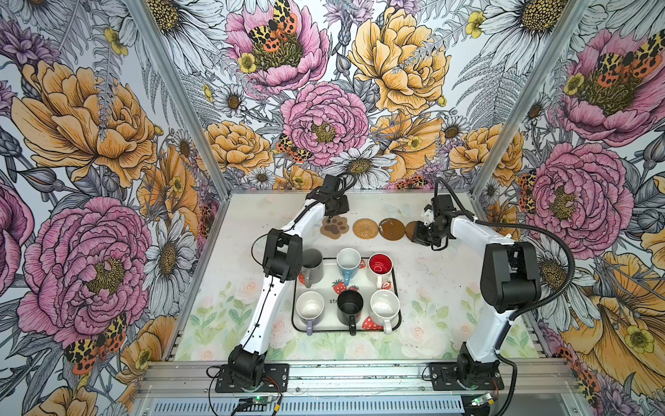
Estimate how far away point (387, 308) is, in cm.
87.8
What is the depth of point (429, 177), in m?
1.246
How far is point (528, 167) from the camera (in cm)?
94.7
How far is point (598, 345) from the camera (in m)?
0.690
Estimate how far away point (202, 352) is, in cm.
80.0
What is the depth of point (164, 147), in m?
0.857
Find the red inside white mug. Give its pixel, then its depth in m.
(380, 265), 0.957 m
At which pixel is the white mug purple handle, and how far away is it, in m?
(310, 305), 0.875 m
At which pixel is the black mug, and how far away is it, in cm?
(350, 303), 87.8 cm
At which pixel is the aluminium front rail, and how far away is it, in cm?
(168, 379), 77.0 cm
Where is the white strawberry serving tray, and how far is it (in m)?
(363, 281), 0.952 m
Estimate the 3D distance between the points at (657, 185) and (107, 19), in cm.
132.8
